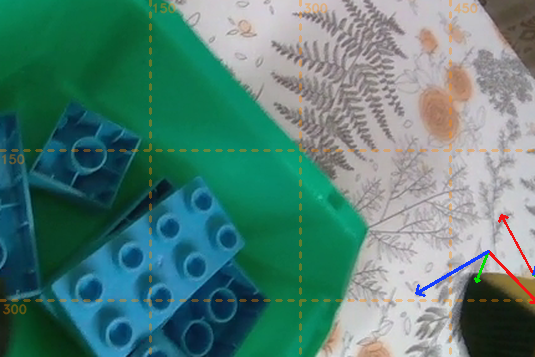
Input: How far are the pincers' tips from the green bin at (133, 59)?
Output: 10 centimetres from the fingertips.
